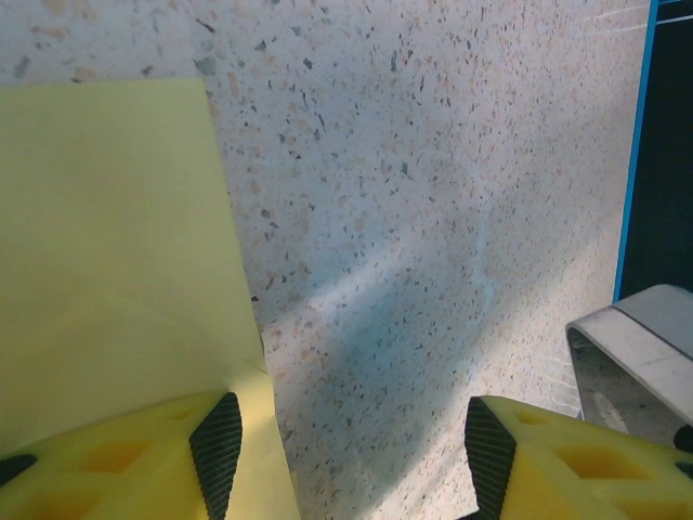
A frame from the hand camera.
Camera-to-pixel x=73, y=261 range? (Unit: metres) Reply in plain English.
The depth is 0.069 m.

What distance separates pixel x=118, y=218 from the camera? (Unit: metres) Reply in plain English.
Pixel x=118, y=218 sits about 0.074 m away.

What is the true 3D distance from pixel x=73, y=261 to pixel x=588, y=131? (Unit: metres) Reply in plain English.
I'd say 0.324 m.

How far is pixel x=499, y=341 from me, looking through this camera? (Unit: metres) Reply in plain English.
0.226 m, roughly.

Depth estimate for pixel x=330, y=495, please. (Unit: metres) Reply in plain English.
Pixel x=330, y=495 sits about 0.135 m away.

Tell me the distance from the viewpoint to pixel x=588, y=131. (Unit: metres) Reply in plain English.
It's 0.294 m away.

